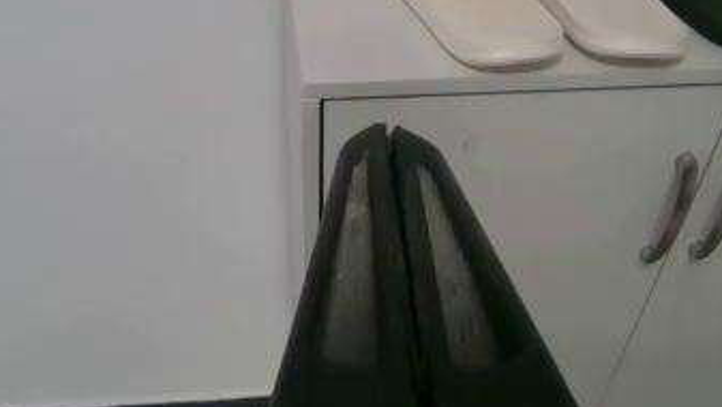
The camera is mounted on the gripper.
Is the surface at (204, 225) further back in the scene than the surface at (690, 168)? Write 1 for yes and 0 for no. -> 1
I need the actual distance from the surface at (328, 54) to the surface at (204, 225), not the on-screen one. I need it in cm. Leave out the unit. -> 38.2
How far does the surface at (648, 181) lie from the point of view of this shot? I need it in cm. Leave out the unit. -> 39.7
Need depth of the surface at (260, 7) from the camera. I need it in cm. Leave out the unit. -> 55.3
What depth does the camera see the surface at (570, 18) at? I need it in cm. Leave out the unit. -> 36.2
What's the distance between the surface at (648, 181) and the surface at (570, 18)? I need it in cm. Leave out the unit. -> 10.4
